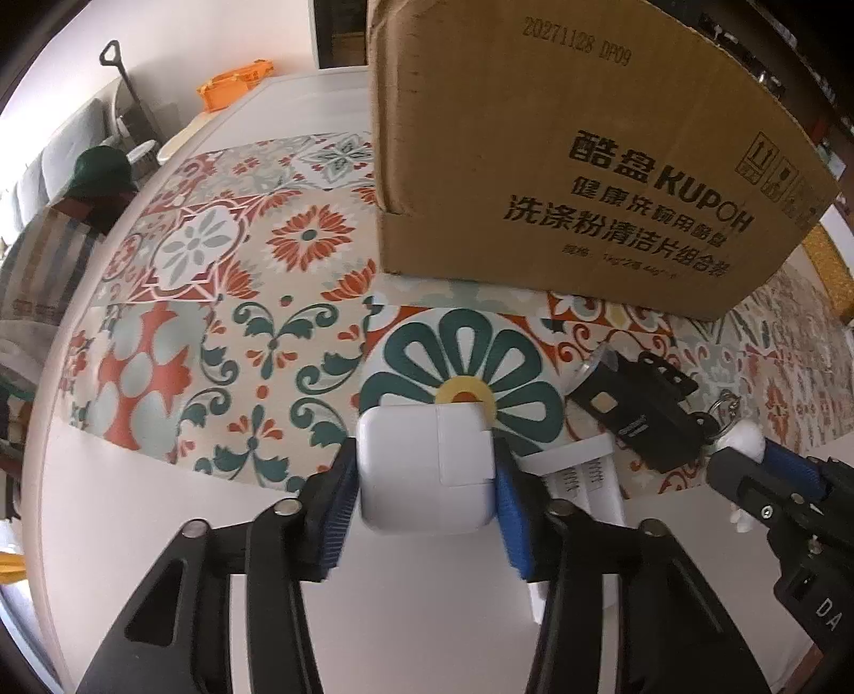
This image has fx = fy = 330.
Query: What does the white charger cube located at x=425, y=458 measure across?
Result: Measured across, the white charger cube located at x=425, y=458 comes to 1.7 in.
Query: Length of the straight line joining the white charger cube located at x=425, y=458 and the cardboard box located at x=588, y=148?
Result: The direct distance between the white charger cube located at x=425, y=458 and the cardboard box located at x=588, y=148 works out to 4.7 in.
